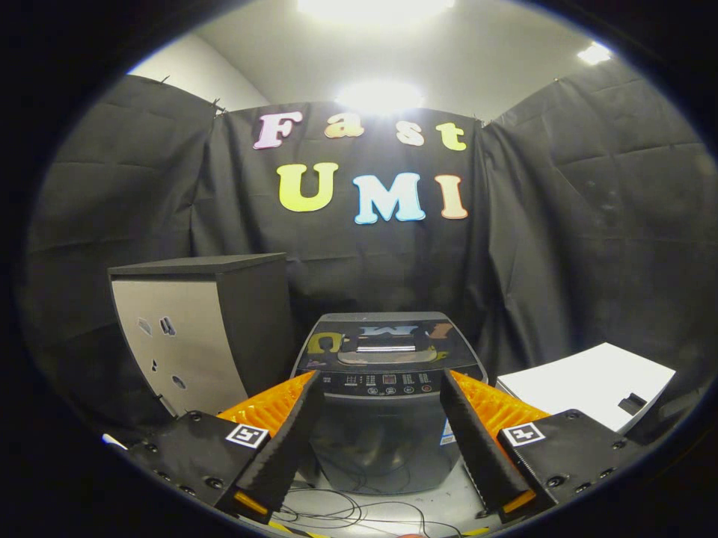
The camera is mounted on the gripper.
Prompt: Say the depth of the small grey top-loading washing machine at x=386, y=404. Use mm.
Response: roughly 338 millimetres

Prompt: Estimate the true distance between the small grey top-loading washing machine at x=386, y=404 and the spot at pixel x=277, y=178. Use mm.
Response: roughly 1248 millimetres

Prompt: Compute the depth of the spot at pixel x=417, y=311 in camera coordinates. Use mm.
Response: roughly 1175 millimetres

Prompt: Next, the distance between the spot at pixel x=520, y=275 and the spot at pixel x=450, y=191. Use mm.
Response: roughly 647 millimetres

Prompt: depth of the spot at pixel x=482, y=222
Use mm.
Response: roughly 1190 millimetres

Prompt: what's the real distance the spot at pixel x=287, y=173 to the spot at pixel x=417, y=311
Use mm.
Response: roughly 1062 millimetres

